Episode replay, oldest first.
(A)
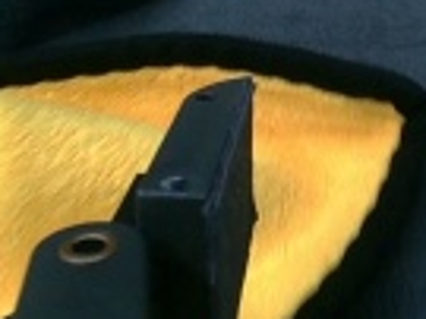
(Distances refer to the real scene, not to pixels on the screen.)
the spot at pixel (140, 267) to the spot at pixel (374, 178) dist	12 cm.
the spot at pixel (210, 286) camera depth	7 cm.
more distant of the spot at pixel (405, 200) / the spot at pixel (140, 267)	The spot at pixel (405, 200).
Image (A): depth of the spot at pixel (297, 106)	18 cm.
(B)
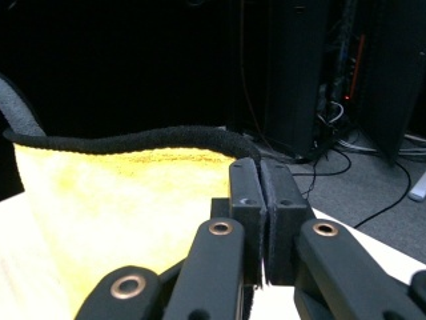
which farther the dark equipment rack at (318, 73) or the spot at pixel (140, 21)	The dark equipment rack at (318, 73).
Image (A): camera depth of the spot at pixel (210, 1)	25 cm.
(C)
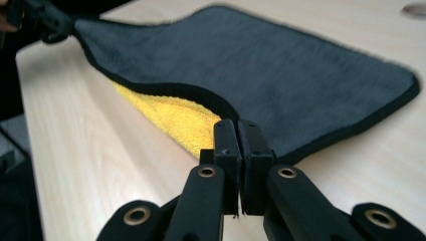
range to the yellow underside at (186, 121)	22 cm.
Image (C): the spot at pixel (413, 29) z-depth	27 cm.
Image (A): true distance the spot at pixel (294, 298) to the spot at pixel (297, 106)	5 cm.
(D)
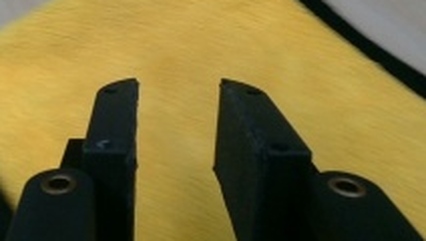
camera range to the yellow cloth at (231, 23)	19 cm.
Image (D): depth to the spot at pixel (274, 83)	18 cm.
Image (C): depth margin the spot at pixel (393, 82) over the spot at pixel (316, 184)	5 cm.
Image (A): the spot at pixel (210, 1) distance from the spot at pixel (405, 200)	11 cm.
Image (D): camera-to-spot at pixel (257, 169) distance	8 cm.
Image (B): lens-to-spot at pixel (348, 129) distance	194 cm.
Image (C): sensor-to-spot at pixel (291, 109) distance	21 cm.
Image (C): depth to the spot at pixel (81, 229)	18 cm.
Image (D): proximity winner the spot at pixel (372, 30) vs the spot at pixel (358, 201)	The spot at pixel (358, 201).
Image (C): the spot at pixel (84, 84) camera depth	32 cm.
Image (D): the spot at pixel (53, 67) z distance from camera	17 cm.
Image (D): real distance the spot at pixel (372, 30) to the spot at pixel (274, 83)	6 cm.
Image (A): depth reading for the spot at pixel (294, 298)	16 cm.
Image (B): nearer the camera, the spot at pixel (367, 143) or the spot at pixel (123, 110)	The spot at pixel (123, 110).
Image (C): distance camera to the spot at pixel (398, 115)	19 cm.
